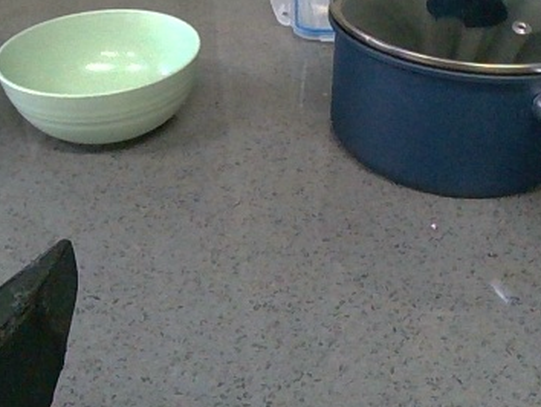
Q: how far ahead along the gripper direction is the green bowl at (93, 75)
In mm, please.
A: 348
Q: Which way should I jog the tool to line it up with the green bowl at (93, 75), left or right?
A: left
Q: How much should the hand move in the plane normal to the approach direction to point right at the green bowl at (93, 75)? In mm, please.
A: left 142, down 136
